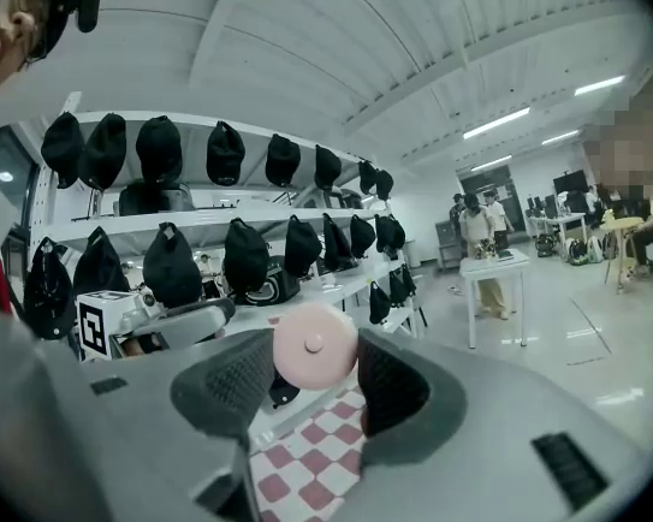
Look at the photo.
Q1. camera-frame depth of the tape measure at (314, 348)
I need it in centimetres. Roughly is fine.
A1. 11 cm

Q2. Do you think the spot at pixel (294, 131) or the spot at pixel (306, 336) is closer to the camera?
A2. the spot at pixel (306, 336)

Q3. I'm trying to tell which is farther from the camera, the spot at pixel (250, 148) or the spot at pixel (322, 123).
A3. the spot at pixel (322, 123)

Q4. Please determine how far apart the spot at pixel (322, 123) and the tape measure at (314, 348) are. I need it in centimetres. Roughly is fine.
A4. 262 cm

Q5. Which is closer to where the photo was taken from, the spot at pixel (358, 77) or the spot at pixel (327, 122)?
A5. the spot at pixel (358, 77)

